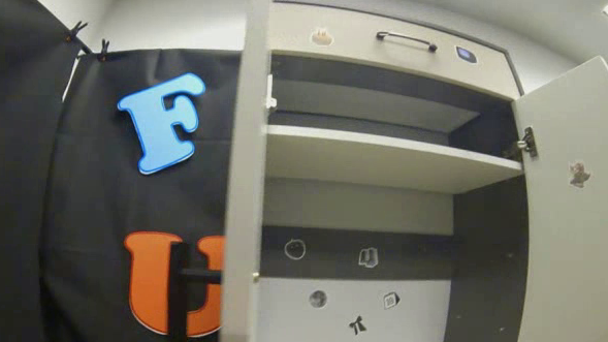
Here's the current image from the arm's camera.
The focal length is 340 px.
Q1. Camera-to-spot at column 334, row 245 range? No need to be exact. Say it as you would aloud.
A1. Fifty-eight centimetres

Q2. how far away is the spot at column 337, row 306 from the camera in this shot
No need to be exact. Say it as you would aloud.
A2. Fifty-five centimetres

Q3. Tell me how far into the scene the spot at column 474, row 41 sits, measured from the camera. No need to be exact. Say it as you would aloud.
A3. Forty-four centimetres

